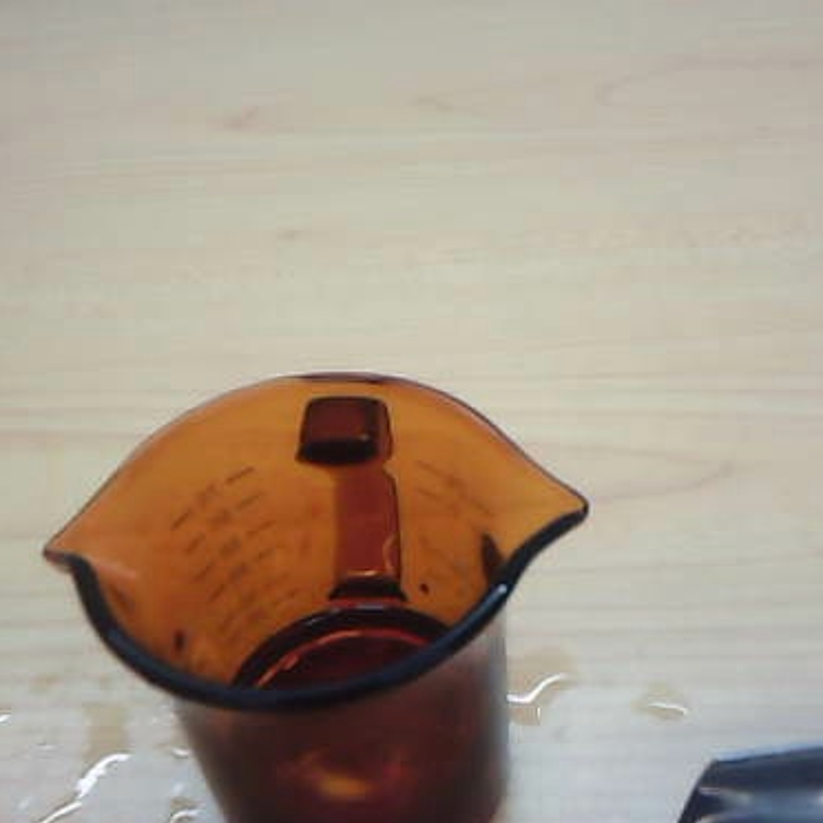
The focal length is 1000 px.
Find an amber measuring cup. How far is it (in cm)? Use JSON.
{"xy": [306, 554], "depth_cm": 16.7}
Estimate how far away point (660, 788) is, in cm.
16.6
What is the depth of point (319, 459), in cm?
15.6
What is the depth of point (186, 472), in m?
0.15
